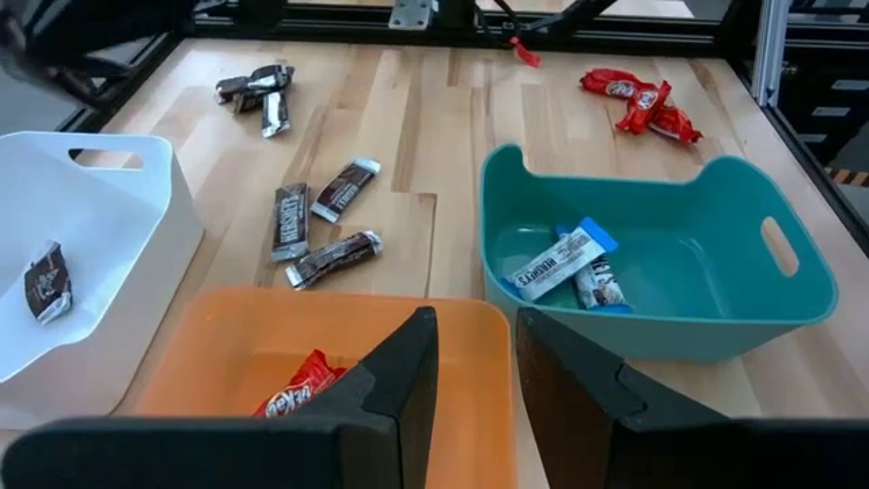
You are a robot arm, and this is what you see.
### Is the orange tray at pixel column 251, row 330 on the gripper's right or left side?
Left, as far as I can tell.

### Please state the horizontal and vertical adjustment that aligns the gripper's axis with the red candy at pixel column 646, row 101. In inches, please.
Shift 8 inches right and 2 inches up.

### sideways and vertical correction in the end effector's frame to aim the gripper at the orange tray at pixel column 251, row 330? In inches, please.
Go 5 inches left and 4 inches down.

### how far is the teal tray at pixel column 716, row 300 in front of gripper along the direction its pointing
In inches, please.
Close to 8 inches.

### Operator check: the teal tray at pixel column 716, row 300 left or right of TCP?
Right, that's it.

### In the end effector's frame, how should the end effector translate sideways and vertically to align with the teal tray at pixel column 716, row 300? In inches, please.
Go 8 inches right and 4 inches down.

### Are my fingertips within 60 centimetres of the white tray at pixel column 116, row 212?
Yes

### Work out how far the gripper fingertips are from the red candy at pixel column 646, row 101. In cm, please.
Looks like 44 centimetres.

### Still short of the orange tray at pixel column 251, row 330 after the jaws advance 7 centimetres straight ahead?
Yes

